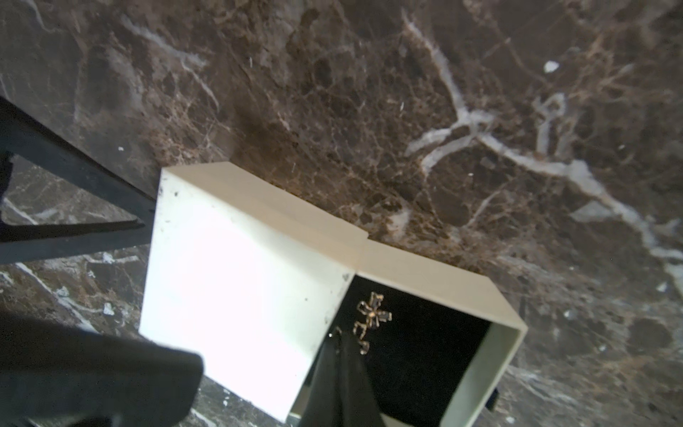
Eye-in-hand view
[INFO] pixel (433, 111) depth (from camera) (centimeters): 9.8
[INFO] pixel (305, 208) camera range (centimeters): 11.0
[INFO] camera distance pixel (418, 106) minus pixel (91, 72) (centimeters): -2.6
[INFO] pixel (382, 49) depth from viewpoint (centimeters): 9.6
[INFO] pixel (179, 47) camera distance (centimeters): 11.2
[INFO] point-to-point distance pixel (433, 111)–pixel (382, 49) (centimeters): 3.1
